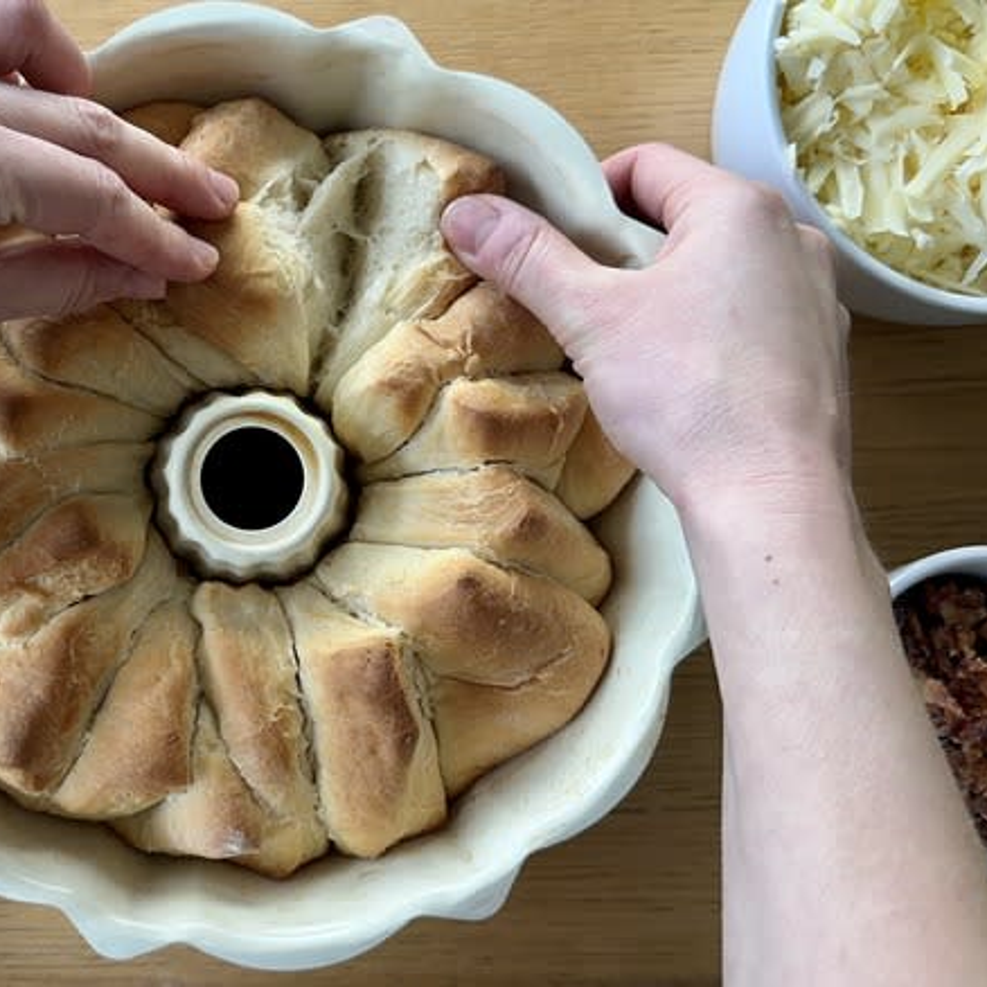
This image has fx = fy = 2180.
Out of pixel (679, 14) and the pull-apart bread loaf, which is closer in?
pull-apart bread loaf
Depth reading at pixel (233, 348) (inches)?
24.2
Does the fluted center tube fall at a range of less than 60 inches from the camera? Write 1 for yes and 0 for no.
1
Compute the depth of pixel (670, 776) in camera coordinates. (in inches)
27.3
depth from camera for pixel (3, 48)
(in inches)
23.0
